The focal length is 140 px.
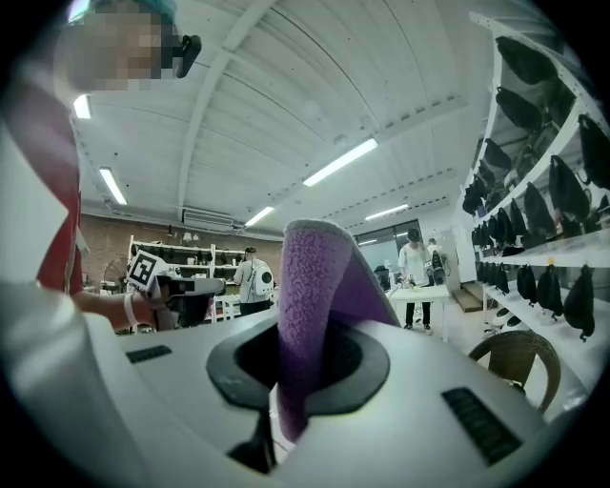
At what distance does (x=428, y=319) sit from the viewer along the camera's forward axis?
1738 millimetres

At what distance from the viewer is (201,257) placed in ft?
10.49

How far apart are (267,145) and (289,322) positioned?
2.26 metres

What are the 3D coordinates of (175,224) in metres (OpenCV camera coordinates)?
(-3.611, -0.402, 3.244)

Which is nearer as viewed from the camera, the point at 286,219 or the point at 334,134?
the point at 334,134

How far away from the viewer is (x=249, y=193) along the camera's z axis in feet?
9.76

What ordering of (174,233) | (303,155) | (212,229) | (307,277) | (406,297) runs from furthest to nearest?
(212,229)
(174,233)
(303,155)
(406,297)
(307,277)

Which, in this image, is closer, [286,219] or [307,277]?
[307,277]

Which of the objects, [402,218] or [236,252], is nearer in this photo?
[236,252]

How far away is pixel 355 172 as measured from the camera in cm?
249.9

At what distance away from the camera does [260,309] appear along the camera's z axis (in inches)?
84.15

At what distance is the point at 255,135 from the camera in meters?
1.61

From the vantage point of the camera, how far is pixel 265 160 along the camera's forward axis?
6.837ft

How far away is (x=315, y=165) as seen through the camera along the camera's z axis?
2294 millimetres

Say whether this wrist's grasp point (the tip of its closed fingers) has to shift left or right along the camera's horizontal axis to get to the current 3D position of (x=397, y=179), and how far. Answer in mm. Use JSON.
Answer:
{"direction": "right", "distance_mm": 2068}

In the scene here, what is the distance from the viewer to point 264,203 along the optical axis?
11.352ft

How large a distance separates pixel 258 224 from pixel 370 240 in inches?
174.02

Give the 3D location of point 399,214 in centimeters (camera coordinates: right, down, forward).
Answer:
(353.5, -88.2, 470.8)

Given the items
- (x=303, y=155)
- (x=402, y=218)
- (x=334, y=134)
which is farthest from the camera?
(x=402, y=218)

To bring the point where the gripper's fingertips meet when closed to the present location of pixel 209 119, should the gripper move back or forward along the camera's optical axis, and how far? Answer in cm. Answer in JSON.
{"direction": "forward", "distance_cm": 111.1}

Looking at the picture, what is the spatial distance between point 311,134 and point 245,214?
2997 millimetres

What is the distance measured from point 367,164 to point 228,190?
2.78 m

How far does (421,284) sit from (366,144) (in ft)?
7.01

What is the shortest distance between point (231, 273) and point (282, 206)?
2380 millimetres

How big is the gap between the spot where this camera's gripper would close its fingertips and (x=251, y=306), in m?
2.37

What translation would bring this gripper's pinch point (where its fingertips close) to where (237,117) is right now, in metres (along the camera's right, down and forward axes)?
(-0.771, -1.474, 1.192)

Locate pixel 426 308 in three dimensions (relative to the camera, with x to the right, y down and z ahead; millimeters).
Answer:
(2020, 1151, 1809)
